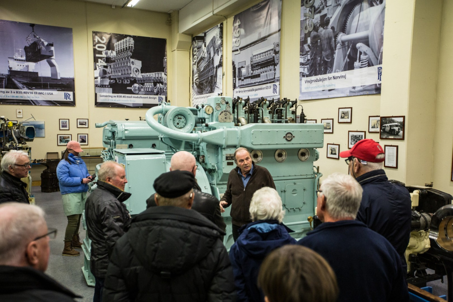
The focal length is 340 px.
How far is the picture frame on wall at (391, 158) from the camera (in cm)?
483.6
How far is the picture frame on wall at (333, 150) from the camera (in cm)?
653.9
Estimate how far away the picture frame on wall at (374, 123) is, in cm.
557.8
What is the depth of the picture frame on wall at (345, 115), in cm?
617.6
